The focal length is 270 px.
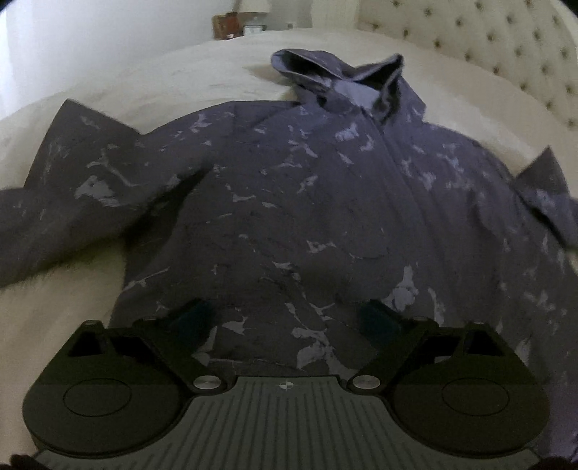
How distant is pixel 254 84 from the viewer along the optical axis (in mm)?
362

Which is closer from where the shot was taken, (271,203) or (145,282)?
(145,282)

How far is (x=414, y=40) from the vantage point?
84.6 cm

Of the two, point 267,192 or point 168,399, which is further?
point 267,192

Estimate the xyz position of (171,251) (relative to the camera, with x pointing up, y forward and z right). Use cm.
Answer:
(-0.4, 14.8, -6.8)

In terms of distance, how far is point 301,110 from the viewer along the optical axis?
28.9cm

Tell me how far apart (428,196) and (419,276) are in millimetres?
100

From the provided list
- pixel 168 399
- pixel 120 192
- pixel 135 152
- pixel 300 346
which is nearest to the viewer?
pixel 168 399

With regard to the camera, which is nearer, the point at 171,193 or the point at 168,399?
the point at 168,399

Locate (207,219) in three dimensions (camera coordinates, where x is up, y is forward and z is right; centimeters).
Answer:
(1.6, 16.6, -5.0)

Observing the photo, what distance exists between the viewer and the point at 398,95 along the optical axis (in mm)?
323

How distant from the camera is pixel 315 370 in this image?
0.114 metres

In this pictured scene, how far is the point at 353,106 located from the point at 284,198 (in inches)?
8.37

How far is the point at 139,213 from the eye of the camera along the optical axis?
0.507 ft

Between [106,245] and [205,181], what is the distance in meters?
0.086

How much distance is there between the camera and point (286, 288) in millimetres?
142

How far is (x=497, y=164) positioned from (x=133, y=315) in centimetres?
43.7

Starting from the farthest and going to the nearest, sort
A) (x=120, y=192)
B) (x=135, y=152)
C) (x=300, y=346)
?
(x=135, y=152) > (x=120, y=192) > (x=300, y=346)

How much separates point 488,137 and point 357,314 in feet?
1.700

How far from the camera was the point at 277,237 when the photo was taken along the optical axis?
165 mm

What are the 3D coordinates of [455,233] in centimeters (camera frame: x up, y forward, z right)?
(1.0, 18.8, 14.0)

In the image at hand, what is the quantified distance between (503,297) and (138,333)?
8.62 inches

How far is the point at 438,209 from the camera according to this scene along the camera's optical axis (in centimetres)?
20.7
